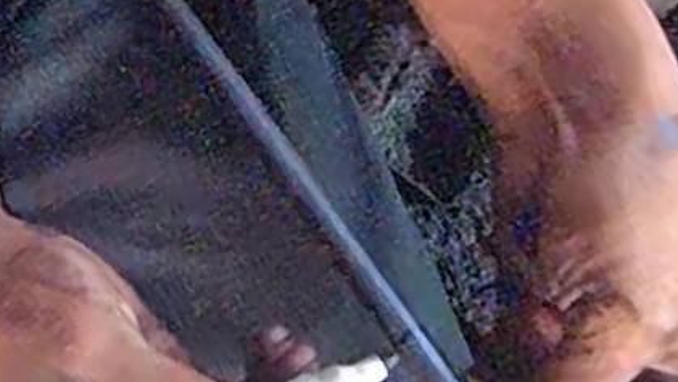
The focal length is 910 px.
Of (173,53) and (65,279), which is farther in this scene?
(173,53)

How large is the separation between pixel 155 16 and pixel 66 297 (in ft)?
0.541

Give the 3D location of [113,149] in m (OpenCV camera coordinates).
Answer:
(-0.101, -0.019, 0.399)

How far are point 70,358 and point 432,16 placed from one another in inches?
6.64

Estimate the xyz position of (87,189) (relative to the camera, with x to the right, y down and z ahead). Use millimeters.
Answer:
(-112, 0, 397)

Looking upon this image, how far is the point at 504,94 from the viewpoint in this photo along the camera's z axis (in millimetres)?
306

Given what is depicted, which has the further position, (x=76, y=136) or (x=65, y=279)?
(x=76, y=136)

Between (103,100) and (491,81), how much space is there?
17.5 centimetres

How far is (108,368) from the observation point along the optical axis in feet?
0.841

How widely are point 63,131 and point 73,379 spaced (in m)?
0.165

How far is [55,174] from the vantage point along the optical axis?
1.290 ft

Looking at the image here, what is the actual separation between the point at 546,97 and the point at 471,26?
0.037 meters

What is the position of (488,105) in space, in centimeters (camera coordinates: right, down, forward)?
(4.8, -2.8, 31.4)

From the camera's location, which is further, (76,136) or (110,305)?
(76,136)

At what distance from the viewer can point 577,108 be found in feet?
0.942

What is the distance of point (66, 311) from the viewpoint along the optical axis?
26.2 cm

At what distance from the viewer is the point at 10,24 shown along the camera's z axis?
37.7 centimetres

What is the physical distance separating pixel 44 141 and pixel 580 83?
226 millimetres

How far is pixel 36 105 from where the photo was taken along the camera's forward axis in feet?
1.274

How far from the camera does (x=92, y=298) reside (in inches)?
10.40

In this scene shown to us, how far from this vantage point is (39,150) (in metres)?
0.391
